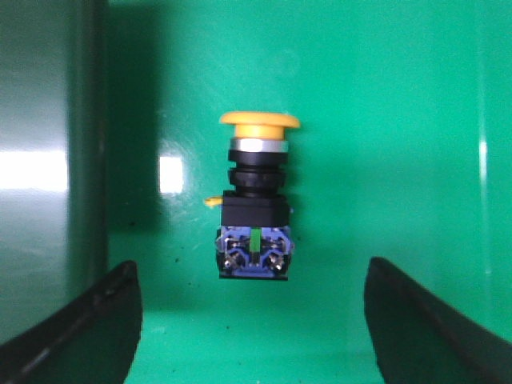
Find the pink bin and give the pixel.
I don't see a pink bin.
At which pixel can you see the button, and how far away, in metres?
(254,210), 0.186 m
